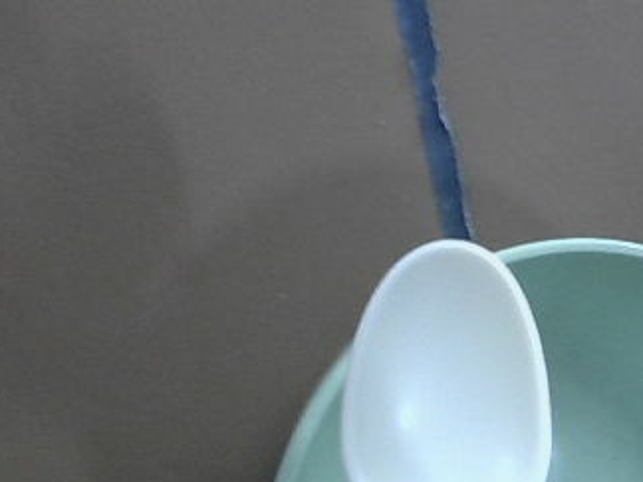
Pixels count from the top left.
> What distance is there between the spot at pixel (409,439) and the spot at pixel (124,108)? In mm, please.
About 125 millimetres, straight-line.
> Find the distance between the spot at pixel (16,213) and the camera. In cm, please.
Depth: 23.5 centimetres.
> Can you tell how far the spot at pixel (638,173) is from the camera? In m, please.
Approximately 0.261 metres.
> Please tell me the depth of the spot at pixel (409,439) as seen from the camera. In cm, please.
It's 15.2 centimetres away.
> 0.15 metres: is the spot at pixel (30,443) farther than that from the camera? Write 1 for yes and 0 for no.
1
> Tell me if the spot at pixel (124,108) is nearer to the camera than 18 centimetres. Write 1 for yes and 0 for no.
0
